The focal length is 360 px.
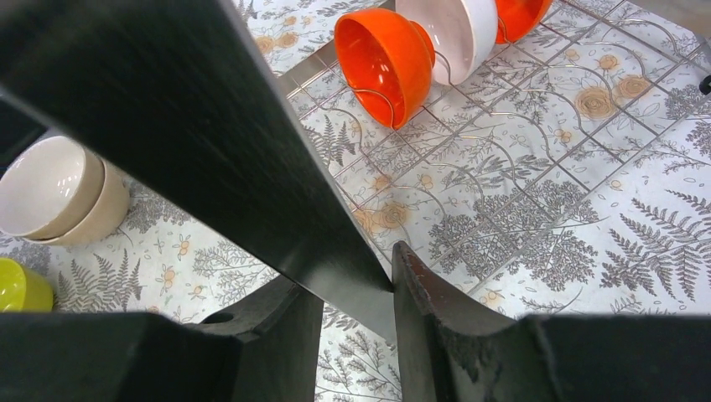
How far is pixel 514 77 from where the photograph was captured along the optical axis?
40.4 centimetres

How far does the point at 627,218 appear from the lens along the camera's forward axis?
0.320 metres

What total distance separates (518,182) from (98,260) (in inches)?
18.95

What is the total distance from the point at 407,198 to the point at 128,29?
343 mm

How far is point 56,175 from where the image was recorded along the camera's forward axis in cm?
41.4

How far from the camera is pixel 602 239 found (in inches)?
12.52

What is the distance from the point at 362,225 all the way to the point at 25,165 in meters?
0.384

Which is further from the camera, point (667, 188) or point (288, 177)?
point (667, 188)

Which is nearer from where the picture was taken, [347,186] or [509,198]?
[509,198]

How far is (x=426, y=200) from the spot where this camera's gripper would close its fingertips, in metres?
0.231

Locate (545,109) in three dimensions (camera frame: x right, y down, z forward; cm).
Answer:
(19.6, -10.1, 37.9)

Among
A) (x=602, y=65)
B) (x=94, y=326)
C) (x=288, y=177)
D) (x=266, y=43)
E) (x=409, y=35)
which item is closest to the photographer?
(x=94, y=326)

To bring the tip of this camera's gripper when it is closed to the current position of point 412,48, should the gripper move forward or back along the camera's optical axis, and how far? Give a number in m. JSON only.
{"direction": "forward", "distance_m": 0.140}

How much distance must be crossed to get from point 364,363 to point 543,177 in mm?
244

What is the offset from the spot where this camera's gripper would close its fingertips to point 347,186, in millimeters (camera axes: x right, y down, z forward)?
(-12, -39, 245)

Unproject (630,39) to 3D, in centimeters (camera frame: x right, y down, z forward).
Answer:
(29.6, -18.1, 39.0)

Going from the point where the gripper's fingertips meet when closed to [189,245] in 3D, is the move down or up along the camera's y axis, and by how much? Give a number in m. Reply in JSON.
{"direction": "down", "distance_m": 0.028}

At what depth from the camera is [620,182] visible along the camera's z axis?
1.096 feet

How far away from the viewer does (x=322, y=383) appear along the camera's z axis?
1.053 ft

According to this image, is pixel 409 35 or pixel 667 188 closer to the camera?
pixel 409 35

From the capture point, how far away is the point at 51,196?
1.357 ft

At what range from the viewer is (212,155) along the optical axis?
53 millimetres

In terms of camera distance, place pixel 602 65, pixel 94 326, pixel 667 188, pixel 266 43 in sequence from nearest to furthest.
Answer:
pixel 94 326, pixel 667 188, pixel 602 65, pixel 266 43

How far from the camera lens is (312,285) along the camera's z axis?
101 millimetres

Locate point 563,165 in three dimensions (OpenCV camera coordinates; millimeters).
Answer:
(200, -39, 352)

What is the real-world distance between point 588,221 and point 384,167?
201mm

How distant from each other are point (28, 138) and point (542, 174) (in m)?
0.387
